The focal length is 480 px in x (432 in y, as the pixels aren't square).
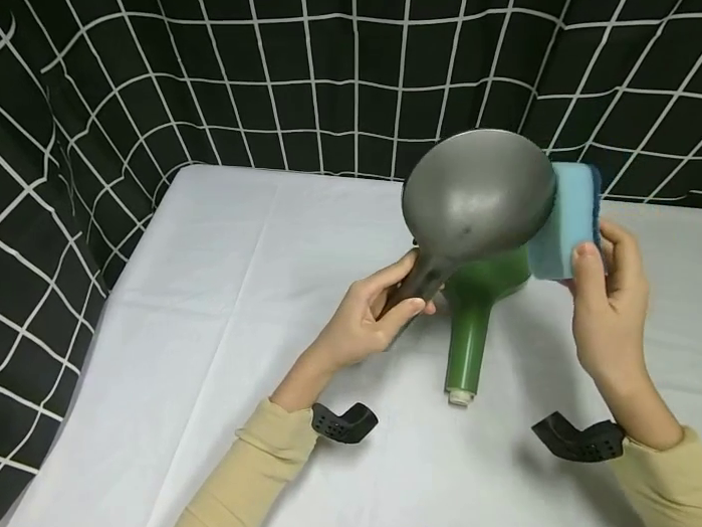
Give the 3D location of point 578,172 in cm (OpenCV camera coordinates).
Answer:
(17.3, -7.7, 38.1)

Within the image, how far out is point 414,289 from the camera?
1.394 ft

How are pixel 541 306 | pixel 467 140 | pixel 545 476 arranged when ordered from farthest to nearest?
1. pixel 541 306
2. pixel 545 476
3. pixel 467 140

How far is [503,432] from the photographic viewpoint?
19.06 inches

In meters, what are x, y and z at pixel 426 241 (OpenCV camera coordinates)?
(0.062, -0.020, 0.399)

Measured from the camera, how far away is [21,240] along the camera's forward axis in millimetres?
374

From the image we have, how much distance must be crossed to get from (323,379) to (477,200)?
20.6cm

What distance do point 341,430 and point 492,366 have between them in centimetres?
19.6

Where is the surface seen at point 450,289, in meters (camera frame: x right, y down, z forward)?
(0.109, 0.032, 0.541)

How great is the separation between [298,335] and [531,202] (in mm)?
295

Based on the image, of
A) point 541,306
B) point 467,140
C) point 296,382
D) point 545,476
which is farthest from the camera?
point 541,306

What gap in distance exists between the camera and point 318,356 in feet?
1.343

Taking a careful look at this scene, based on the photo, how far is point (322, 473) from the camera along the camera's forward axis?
1.511ft

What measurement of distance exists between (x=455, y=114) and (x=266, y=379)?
40.3 cm

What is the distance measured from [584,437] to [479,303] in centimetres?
18.2

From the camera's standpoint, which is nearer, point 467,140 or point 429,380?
point 467,140

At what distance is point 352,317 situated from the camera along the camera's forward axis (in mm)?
407

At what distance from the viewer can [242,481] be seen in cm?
37.5

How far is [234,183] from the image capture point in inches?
27.20

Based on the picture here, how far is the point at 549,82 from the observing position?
20.39 inches

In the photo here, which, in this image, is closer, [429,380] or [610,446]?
[610,446]

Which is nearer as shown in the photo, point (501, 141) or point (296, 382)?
point (501, 141)

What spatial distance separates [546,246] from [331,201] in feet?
1.098
